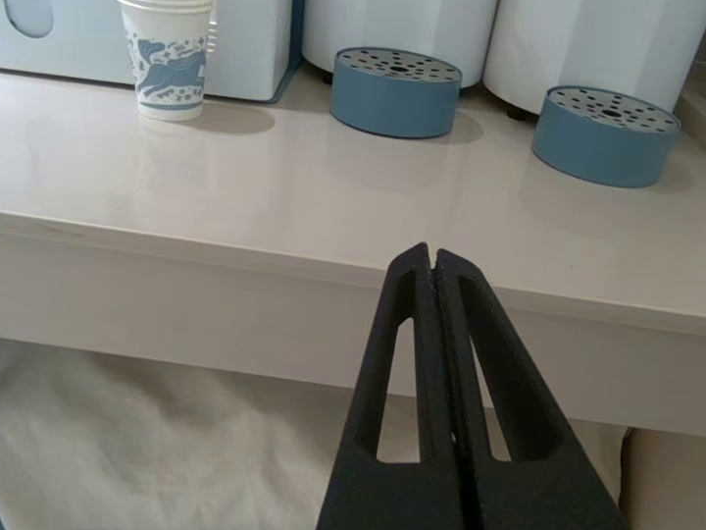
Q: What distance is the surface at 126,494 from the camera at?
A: about 65.9 centimetres
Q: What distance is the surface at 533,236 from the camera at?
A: about 44.0 centimetres
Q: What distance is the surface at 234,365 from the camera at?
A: about 43.7 centimetres
